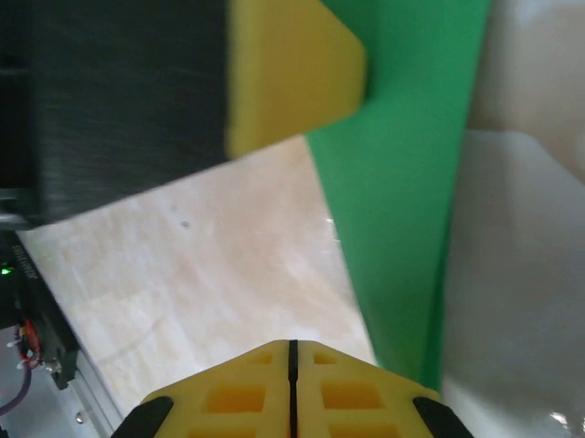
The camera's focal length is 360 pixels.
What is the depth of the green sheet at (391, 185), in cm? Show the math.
Physical span ≈ 3.6 cm
Edges: (319, 176), (452, 193)
Span in the image = √((452 - 319)² + (193 - 176)²) = 134 px
Depth = focal length · physical span / span in the image = 360 · 3.6 / 134 = 9.7 cm
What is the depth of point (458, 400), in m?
0.09
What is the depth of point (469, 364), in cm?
8.8
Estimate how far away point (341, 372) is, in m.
0.07
